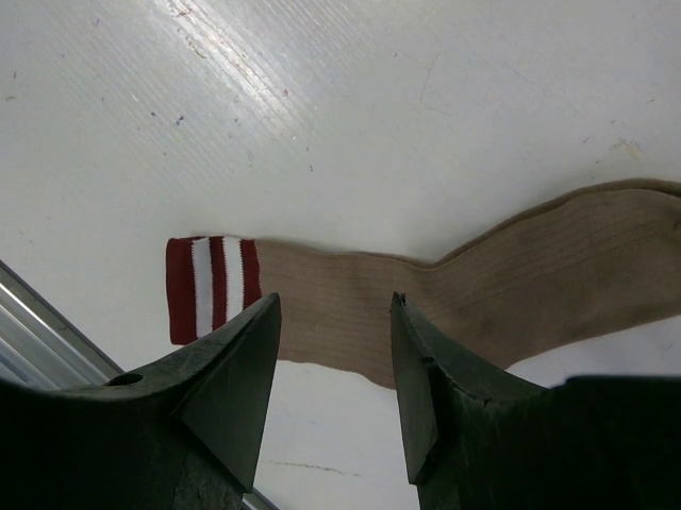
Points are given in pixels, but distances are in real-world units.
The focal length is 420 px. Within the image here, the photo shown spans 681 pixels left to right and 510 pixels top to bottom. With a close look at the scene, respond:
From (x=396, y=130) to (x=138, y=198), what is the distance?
159 mm

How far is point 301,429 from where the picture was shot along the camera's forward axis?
29.7 cm

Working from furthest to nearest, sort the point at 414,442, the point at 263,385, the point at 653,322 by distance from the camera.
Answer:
the point at 653,322
the point at 263,385
the point at 414,442

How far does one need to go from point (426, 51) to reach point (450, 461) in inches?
7.06

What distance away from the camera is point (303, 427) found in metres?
0.296

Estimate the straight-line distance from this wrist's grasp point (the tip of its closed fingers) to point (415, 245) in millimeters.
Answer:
91

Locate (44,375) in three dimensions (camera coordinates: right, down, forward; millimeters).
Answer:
(-241, 97, 327)

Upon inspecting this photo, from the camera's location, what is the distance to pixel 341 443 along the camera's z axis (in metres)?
0.294

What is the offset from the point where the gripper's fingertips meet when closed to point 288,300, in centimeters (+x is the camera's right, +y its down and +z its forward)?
(-3.0, 0.9, 9.7)

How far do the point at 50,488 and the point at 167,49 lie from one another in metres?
0.224

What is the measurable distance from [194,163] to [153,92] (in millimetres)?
42

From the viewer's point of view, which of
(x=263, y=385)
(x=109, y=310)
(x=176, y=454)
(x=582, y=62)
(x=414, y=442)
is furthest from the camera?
(x=109, y=310)

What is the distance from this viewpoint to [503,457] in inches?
1.94

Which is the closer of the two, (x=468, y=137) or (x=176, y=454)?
(x=176, y=454)

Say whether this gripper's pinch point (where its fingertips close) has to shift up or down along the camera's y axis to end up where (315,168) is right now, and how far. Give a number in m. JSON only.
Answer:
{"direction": "up", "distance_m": 0.063}

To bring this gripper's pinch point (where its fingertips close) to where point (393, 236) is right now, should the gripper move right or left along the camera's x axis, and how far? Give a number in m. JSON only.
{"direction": "right", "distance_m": 0.029}

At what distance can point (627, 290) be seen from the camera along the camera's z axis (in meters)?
0.208

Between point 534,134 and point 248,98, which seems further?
point 248,98

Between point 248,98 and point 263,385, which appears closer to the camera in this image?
point 263,385

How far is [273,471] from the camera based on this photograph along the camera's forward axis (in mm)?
320

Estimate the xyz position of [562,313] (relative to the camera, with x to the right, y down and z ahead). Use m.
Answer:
(0.113, 0.032, 0.219)

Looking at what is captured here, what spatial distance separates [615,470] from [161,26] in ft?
0.823

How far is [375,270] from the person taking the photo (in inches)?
9.10

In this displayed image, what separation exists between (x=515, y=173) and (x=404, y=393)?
0.136 meters

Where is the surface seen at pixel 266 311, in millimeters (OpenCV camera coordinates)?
(-25, 18, 127)

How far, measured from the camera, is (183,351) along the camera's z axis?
0.094 m

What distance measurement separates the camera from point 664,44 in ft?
0.565
